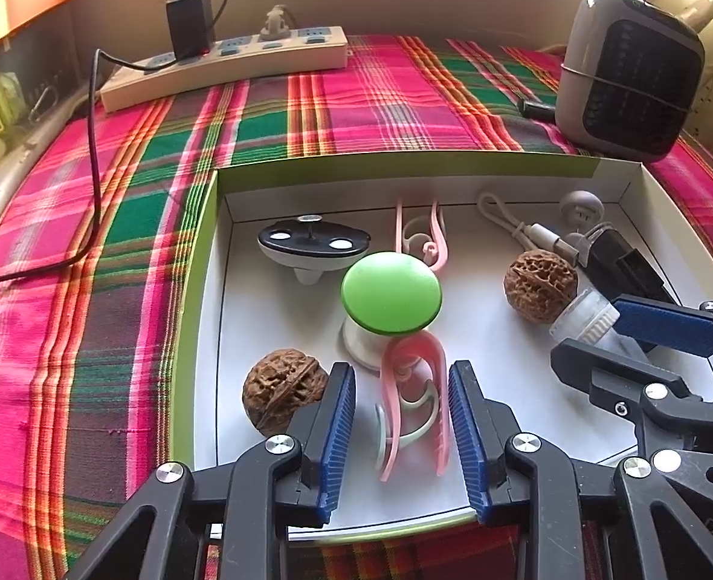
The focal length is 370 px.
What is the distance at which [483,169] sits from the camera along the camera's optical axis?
0.173m

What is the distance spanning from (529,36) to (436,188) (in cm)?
43.3

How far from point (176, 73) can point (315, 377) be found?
32.0 cm

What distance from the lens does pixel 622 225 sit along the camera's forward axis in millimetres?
184

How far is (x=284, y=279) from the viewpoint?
0.530ft

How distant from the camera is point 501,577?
92 millimetres

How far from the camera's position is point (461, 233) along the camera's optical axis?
177 mm

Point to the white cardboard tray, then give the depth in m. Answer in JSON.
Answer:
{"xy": [630, 186], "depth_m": 0.182}

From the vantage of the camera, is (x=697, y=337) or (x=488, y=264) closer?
(x=697, y=337)

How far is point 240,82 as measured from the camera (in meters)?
0.292

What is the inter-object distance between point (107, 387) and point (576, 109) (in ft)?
1.067

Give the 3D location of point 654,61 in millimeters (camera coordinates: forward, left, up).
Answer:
(159, -201, 160)

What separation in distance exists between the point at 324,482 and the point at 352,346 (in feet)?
0.226

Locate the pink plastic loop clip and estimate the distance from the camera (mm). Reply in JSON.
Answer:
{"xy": [412, 404], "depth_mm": 121}

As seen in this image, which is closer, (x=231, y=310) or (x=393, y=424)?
(x=393, y=424)

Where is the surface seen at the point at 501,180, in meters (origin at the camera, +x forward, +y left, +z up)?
(0.178, -0.075, 0.057)

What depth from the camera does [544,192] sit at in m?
0.185

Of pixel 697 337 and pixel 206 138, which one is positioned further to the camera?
pixel 206 138

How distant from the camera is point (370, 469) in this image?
0.116m
